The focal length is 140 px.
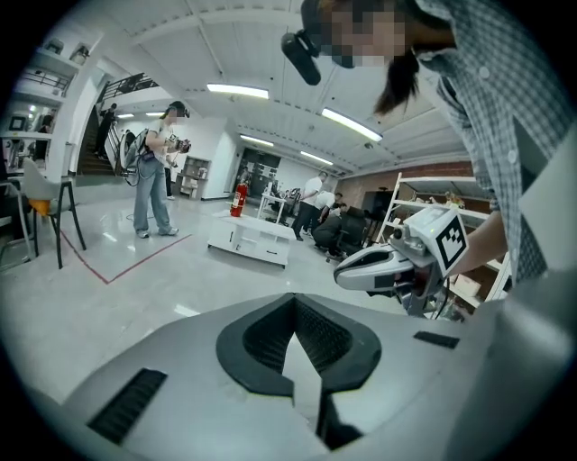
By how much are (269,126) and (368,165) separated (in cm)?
357.0

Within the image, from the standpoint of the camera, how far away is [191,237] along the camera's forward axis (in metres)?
1.604

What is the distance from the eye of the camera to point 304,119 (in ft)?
9.303

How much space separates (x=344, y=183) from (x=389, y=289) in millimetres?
6046

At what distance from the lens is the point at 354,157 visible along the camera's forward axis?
13.093 feet

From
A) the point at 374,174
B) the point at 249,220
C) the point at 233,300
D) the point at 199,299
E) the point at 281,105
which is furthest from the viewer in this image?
the point at 374,174

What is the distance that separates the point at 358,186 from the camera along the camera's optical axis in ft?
14.872

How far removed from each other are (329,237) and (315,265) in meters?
0.673

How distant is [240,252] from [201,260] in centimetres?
44.9

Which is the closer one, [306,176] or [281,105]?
[281,105]

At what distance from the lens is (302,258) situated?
2.185 metres

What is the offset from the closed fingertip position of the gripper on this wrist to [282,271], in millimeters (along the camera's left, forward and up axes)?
(119, 1511, -461)

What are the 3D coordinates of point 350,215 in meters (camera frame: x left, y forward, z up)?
(-1.116, 2.478, 0.266)

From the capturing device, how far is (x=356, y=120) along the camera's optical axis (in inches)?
87.70

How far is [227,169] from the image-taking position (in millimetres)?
4779

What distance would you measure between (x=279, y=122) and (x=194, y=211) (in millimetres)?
3298

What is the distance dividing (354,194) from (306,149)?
240.1 centimetres

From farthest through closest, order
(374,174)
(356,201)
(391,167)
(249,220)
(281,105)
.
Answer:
(356,201), (374,174), (391,167), (281,105), (249,220)

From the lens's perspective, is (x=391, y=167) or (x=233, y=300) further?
(x=391, y=167)

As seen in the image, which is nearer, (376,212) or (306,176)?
(376,212)

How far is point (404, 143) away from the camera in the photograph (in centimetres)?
221.8

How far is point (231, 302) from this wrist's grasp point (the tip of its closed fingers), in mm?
1061

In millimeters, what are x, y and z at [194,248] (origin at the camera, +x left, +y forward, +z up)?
(1152, 1407, -220)

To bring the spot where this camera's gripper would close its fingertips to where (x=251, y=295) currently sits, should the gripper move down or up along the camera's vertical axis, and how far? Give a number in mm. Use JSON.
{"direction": "down", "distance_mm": 513}

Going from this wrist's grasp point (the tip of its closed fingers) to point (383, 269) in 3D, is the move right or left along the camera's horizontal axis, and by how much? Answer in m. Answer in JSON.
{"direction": "right", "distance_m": 0.109}

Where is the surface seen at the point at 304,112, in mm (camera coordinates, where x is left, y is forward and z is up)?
(-284, 2529, 2678)

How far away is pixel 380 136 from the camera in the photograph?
1956 mm
